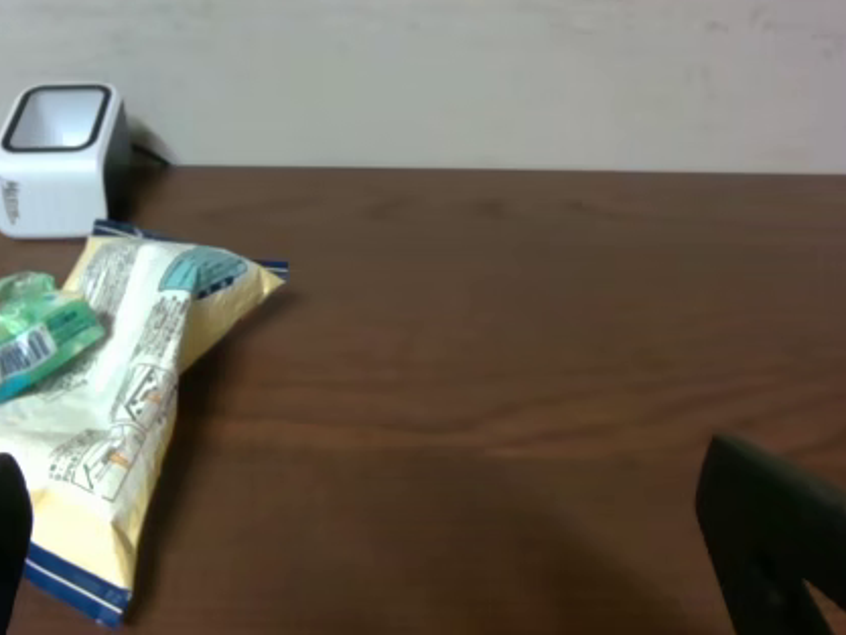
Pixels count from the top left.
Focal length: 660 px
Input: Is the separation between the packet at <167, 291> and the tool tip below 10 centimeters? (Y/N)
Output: N
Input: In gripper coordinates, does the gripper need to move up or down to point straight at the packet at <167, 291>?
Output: down
